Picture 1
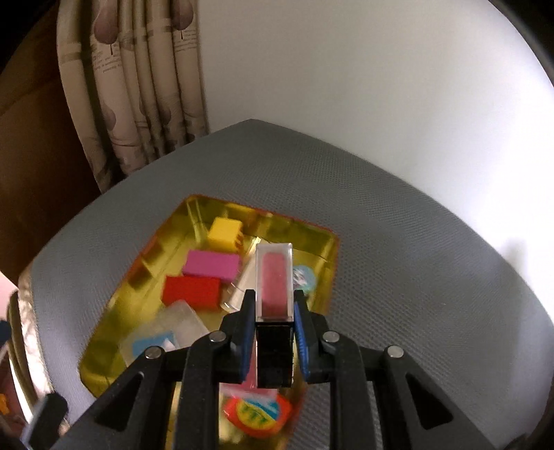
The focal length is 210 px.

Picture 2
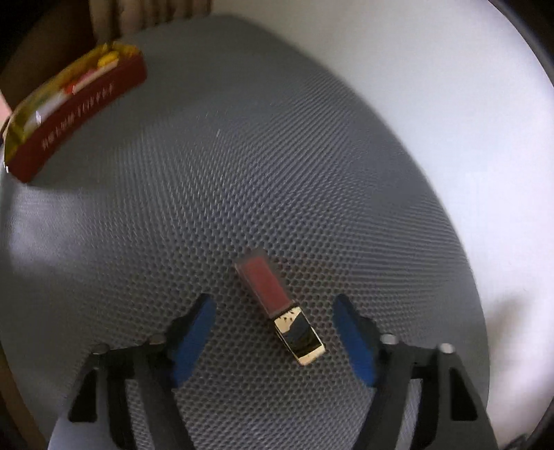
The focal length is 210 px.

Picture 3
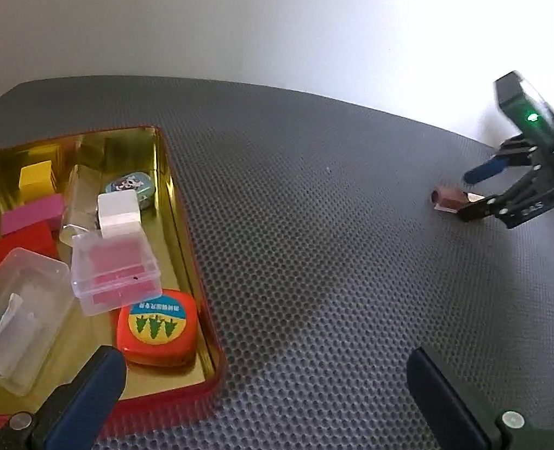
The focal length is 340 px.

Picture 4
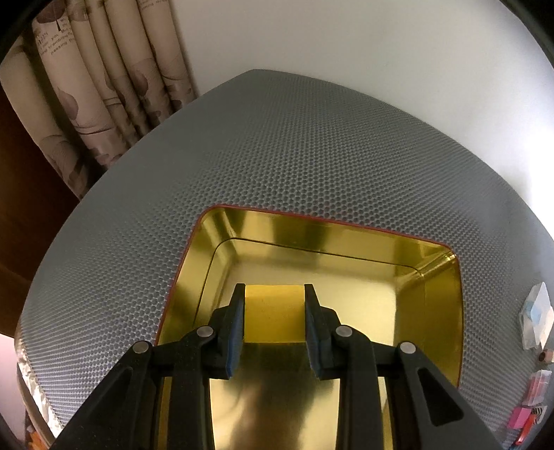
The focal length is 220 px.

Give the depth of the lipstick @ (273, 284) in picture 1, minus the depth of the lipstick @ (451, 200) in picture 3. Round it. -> -26 cm
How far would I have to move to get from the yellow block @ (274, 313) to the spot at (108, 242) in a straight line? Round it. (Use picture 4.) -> 21 cm
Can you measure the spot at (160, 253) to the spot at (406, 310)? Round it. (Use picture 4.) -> 22 cm
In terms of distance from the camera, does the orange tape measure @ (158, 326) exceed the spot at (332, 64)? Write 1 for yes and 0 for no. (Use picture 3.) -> 0
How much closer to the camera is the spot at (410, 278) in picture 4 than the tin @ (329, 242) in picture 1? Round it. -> 8 cm
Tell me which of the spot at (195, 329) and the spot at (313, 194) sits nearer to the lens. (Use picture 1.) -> the spot at (195, 329)
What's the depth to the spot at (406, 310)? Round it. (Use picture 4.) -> 14 cm
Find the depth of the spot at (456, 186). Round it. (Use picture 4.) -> 22 cm
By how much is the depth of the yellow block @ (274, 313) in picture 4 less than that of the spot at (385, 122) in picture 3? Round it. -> 46 cm
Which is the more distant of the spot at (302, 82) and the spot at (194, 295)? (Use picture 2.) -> the spot at (302, 82)
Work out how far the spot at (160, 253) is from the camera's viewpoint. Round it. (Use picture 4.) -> 18 cm
